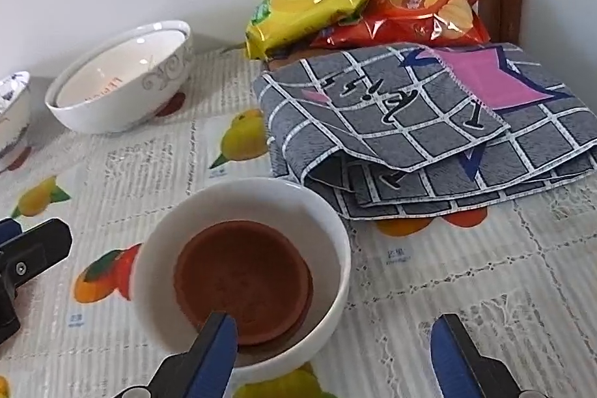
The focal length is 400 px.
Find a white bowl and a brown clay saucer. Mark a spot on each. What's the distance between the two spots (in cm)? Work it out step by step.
White bowl: at (88, 85), depth: about 43.5 cm
Brown clay saucer: at (243, 270), depth: about 21.8 cm
Offset in the image plane: about 34.0 cm
Depth offset = 43.5 - 21.8 = 21.7 cm
Distance = sqrt(offset in the image plane^2 + depth offset^2) = sqrt(34.0^2 + 21.7^2) = 40.3 cm
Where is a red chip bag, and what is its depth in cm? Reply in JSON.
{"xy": [431, 11], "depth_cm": 36.7}
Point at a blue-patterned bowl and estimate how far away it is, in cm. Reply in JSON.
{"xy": [8, 108], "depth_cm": 35.9}
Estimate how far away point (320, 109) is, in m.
0.29
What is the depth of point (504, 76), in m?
0.32
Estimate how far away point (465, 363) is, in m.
0.09
